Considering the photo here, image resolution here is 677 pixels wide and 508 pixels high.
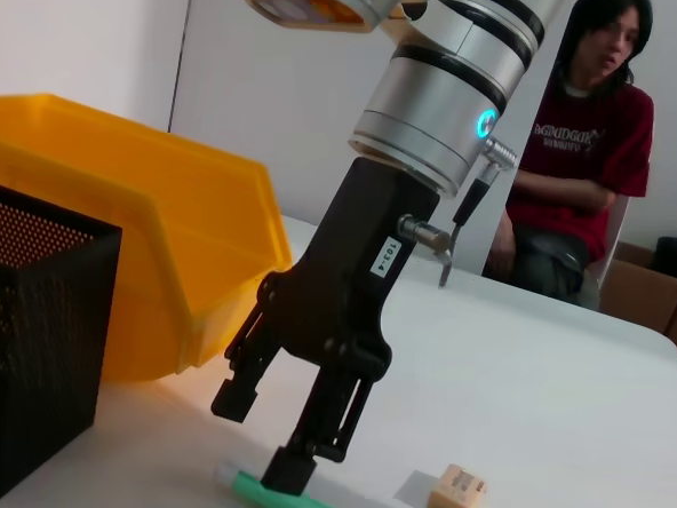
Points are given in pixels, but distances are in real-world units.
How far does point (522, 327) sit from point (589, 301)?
1.37m

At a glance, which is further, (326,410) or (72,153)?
(72,153)

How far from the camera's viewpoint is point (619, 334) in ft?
2.29

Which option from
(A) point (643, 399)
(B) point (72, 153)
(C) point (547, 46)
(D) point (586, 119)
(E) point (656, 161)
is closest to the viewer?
(B) point (72, 153)

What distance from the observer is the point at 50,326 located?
11.44 inches

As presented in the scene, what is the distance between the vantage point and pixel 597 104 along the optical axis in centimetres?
206.7

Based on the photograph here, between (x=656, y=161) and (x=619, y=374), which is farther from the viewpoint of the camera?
(x=656, y=161)

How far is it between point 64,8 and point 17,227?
32.3cm

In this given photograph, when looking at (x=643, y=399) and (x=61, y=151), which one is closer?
(x=61, y=151)

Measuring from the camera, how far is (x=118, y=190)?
34.5cm

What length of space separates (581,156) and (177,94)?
1601 mm

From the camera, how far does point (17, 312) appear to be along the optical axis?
0.872 feet

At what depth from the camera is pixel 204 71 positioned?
81.1cm

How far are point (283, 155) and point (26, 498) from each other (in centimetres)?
56.9

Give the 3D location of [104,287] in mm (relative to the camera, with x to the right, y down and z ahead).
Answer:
(-109, 16, 322)

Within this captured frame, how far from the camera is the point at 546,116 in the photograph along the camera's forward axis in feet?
7.02

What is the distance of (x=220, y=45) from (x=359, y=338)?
592 millimetres

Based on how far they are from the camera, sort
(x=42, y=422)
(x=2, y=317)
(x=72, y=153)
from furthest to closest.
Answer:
(x=72, y=153)
(x=42, y=422)
(x=2, y=317)

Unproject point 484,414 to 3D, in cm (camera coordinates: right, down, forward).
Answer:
(9.8, 10.9, 47.4)

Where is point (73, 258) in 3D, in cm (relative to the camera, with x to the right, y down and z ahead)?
(-11.0, 0.2, 29.0)

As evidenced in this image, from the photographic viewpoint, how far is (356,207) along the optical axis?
30.3cm

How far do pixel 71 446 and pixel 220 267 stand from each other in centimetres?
17.3

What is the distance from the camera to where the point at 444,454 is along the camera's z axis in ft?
1.36
